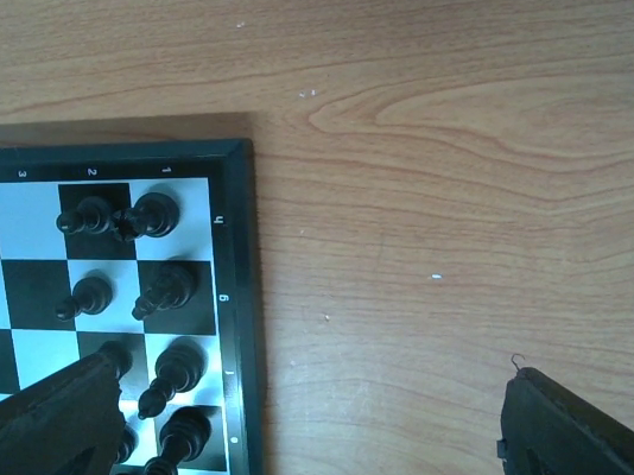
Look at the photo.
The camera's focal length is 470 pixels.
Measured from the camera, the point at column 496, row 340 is 19.1 centimeters away.
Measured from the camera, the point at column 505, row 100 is 17.2 centimeters away.
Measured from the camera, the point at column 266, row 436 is 21.5 centimeters away.
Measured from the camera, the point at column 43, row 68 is 19.2 centimeters away.
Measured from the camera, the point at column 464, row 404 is 19.9 centimeters away.
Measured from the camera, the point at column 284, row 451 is 21.5 centimeters away.
